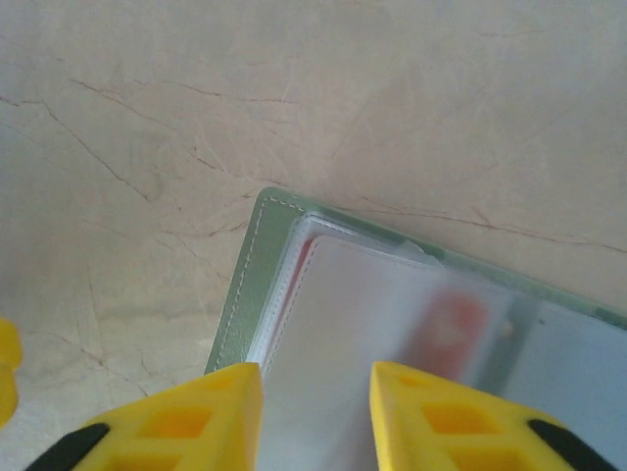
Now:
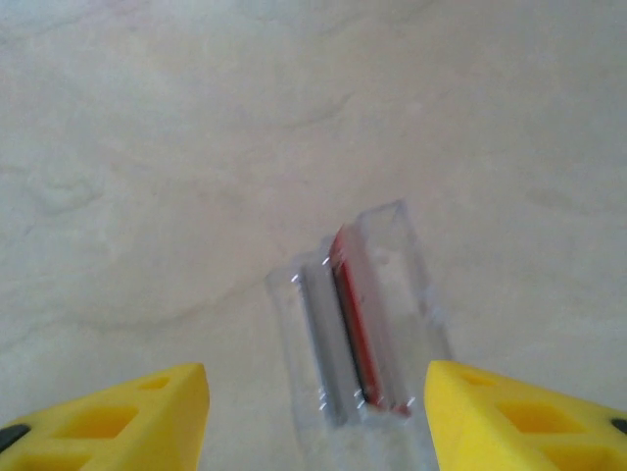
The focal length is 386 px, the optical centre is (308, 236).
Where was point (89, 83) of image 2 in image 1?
out of view
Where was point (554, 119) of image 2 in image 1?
out of view
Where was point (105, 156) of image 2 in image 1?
out of view
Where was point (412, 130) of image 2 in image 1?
out of view
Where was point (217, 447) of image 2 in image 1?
[459, 48]
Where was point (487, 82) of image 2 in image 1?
out of view
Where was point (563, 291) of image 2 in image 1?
out of view
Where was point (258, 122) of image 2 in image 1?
out of view
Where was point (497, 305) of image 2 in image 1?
out of view
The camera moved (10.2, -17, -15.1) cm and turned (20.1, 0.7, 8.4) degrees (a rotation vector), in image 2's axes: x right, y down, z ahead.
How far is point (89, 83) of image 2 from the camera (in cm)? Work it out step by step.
Same point in image 1: out of view, so can't triangulate
Depth by eye ≈ 39.2 cm
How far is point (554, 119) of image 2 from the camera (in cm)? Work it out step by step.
Same point in image 1: out of view, so can't triangulate
Depth by eye ≈ 27.0 cm
